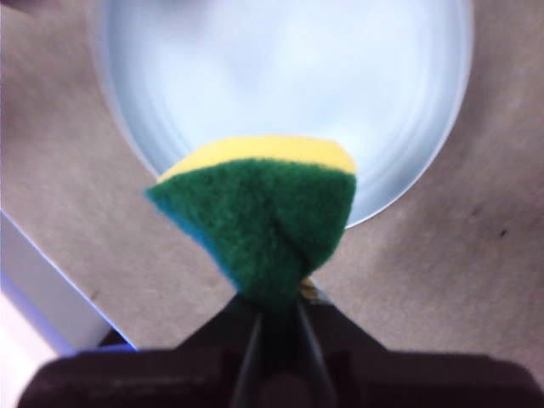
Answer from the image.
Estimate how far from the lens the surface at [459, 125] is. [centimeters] 30.0
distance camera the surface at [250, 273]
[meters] 0.101
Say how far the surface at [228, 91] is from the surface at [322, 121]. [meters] 0.081
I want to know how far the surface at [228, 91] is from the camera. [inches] 12.4
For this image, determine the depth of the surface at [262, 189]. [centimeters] 10.1
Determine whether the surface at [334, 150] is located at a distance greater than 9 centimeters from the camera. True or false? True.
